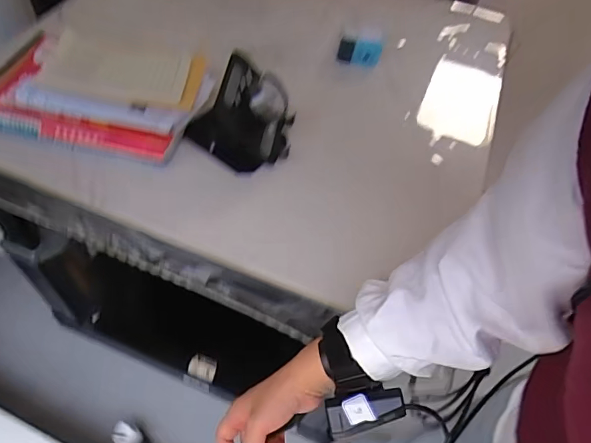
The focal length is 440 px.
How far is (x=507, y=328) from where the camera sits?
1.159ft

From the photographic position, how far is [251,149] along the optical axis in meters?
0.59

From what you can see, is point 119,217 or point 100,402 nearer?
point 119,217

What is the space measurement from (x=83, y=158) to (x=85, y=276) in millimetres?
479

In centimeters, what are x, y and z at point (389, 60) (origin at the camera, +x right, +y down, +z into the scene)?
(18.0, -31.1, 88.3)

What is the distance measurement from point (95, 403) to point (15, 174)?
103.0 cm

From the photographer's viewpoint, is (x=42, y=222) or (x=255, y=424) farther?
(x=42, y=222)

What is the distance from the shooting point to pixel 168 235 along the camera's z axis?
0.55 meters

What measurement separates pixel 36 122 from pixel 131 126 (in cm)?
13.2

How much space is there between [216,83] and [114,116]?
0.571ft

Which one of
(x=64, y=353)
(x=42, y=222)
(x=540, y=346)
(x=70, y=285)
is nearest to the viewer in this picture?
(x=540, y=346)

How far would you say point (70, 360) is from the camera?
52.60 inches

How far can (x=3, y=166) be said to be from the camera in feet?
1.86

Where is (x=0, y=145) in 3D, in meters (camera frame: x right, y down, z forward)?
(-0.398, -0.103, 0.577)

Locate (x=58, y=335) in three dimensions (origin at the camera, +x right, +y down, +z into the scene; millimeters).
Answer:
(-743, 358, 1333)

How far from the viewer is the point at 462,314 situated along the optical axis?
13.95 inches

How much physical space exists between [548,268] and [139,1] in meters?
1.34

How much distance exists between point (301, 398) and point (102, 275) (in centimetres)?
73.6

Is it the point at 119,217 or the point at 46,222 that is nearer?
the point at 119,217

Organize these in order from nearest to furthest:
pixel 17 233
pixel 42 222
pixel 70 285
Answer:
pixel 42 222 < pixel 17 233 < pixel 70 285

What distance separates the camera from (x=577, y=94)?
24.1cm

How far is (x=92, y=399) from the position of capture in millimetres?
1336

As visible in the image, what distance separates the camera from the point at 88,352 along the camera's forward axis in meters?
1.37
